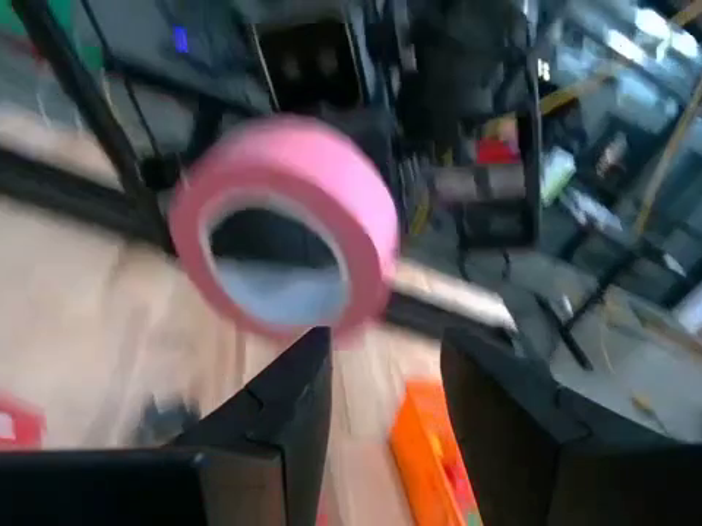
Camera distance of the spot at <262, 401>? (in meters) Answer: Estimated at 0.070 m.
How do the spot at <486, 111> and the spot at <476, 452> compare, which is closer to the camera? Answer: I'd say the spot at <476, 452>.
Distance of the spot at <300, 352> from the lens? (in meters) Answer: Looks like 0.091 m.
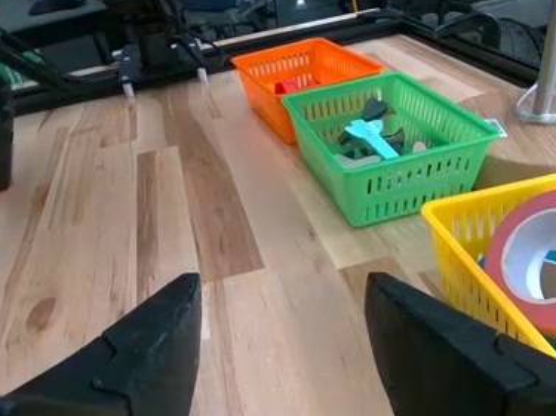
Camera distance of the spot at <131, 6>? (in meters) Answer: Estimated at 0.618 m.
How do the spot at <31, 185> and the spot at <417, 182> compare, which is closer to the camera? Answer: I'd say the spot at <417, 182>.
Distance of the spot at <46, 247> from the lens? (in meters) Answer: Looks like 0.377 m.
